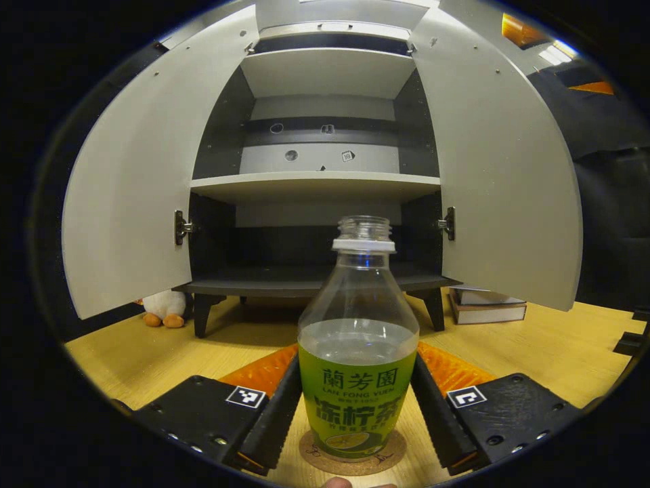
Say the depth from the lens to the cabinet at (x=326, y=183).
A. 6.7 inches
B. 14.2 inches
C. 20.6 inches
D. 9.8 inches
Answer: B.
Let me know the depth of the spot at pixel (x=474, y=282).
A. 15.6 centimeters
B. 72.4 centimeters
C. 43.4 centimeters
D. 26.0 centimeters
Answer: D.
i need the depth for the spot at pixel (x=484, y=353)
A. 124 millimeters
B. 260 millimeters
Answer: B.
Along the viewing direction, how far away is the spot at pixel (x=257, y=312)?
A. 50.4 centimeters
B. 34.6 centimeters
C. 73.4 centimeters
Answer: A.
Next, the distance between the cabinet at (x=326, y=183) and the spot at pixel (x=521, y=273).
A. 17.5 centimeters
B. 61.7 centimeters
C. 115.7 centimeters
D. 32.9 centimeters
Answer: D.
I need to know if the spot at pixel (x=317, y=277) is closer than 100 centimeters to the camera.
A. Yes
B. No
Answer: A.
